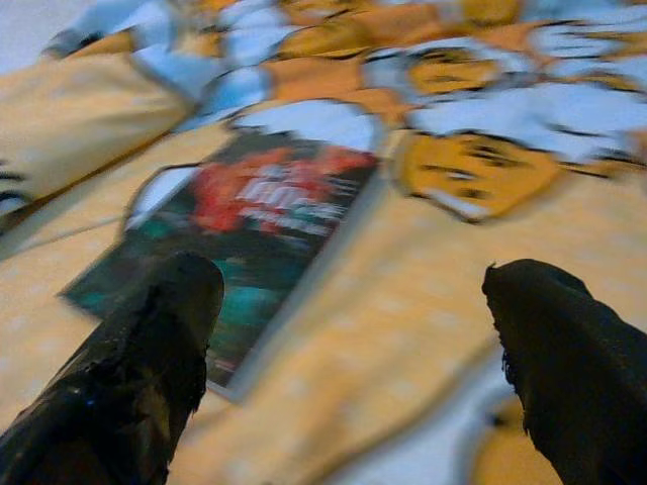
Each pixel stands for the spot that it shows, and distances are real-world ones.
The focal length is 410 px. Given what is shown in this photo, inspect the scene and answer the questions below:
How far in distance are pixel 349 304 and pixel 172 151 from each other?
223mm

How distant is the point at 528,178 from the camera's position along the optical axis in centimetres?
30.6

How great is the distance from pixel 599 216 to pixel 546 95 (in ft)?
0.61

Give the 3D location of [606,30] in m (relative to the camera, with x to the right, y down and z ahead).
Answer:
(0.374, -0.277, 0.543)

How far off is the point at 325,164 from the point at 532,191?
152 mm

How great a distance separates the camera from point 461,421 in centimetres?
18.3

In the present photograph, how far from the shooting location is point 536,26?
0.56 metres

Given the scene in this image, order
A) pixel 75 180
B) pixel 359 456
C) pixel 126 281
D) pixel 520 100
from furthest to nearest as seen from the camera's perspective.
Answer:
pixel 520 100 → pixel 75 180 → pixel 126 281 → pixel 359 456

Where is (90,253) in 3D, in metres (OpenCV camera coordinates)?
(-0.159, 0.009, 0.280)

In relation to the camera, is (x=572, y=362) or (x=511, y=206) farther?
(x=511, y=206)

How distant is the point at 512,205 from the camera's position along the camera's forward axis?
0.934 feet

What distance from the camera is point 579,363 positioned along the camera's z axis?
0.226 feet

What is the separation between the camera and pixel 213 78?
0.41m

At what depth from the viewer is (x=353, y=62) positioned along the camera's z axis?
484mm

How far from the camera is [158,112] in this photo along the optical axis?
0.36 metres

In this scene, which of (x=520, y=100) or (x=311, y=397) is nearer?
(x=311, y=397)

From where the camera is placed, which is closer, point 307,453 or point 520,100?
point 307,453

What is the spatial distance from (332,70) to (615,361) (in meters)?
0.46

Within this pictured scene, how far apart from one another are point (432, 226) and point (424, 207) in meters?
0.02

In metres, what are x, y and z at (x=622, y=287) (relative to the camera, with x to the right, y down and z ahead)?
(0.167, 0.027, 0.228)

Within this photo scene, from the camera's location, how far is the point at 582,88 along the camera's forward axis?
41.2 centimetres

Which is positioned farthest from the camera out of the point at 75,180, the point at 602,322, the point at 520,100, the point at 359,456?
the point at 520,100

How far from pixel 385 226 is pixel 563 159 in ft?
0.53
